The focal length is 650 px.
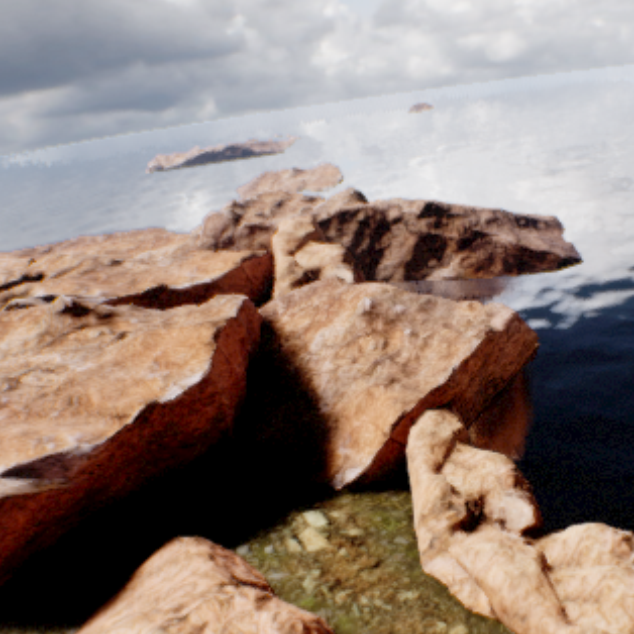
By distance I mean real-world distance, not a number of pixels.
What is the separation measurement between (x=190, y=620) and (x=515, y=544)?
17.7m

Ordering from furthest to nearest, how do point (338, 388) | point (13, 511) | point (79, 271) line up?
point (79, 271) → point (338, 388) → point (13, 511)

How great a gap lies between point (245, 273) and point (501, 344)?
3644 centimetres

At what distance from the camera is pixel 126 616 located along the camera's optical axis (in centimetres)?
3031

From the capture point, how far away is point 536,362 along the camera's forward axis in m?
60.7

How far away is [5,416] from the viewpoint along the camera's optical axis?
4379 centimetres

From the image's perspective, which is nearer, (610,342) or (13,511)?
(13,511)

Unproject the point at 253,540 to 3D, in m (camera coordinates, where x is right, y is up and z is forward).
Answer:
(-3.69, -13.77, 39.08)

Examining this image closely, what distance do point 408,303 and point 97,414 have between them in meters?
29.0

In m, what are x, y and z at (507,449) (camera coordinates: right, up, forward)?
(15.07, -10.52, 48.18)

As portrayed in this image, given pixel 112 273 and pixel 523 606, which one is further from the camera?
pixel 112 273

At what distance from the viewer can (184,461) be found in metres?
47.6

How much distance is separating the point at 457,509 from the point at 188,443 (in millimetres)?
19794

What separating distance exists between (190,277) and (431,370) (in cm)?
3707

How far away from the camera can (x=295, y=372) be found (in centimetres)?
5945

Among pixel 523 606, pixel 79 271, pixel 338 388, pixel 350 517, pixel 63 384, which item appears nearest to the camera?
pixel 523 606

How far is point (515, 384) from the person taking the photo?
2264 inches

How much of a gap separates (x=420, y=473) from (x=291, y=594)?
38.2 feet

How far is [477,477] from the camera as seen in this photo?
40.1 metres

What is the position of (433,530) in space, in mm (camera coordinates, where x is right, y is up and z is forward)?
(6997, -12865, 36807)

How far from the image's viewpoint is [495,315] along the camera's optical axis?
5411 centimetres

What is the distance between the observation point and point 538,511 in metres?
38.7

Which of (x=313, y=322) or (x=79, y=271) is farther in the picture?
(x=79, y=271)
